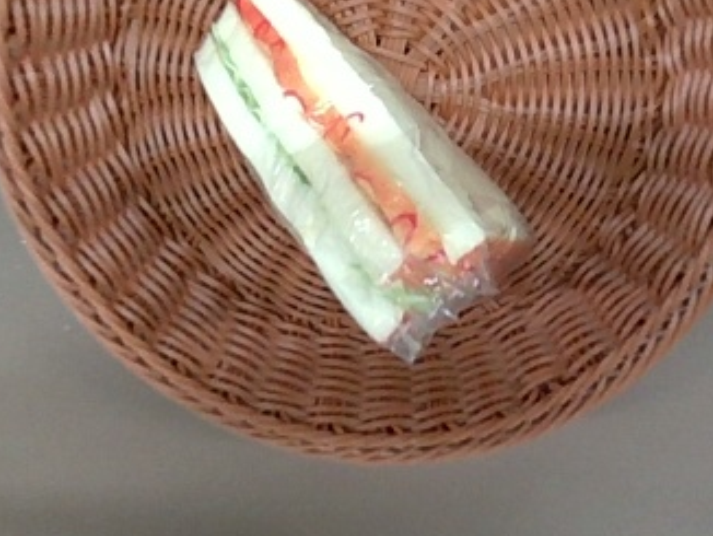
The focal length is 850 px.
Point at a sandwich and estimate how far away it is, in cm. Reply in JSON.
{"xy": [346, 187], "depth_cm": 26.3}
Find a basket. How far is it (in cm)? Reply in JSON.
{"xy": [652, 327], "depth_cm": 32.7}
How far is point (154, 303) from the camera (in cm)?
35.1
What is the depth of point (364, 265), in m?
0.26
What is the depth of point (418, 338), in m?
0.25
